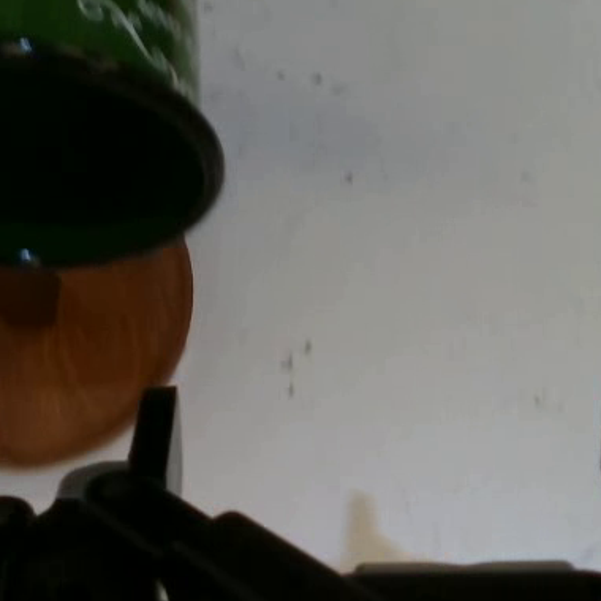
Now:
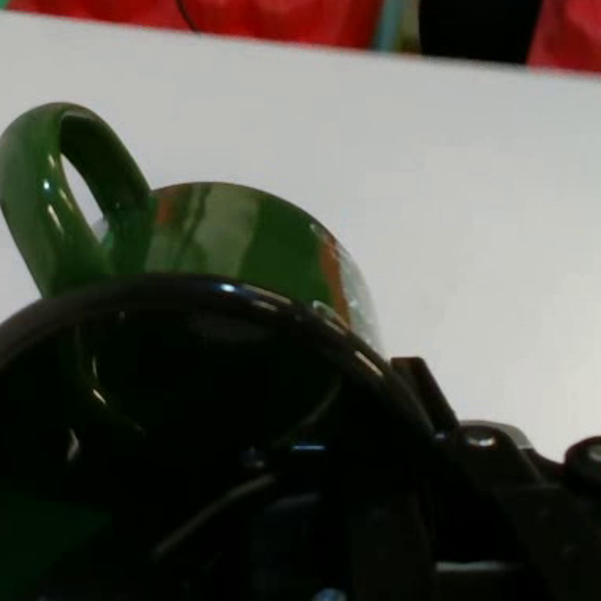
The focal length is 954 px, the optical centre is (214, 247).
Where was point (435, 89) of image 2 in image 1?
out of view
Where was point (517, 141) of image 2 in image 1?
out of view
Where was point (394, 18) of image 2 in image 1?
out of view
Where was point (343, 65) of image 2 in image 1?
out of view
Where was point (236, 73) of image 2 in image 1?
out of view
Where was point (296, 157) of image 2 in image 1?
out of view
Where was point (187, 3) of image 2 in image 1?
out of view
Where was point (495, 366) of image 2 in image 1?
out of view
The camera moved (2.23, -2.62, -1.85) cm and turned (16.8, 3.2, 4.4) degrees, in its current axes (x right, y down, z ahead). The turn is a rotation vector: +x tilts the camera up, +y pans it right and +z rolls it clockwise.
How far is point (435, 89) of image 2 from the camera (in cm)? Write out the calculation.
In image 1: out of view, so can't triangulate
Depth: about 62.2 cm
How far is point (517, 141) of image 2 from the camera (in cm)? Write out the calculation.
In image 1: out of view, so can't triangulate
Depth: about 58.7 cm
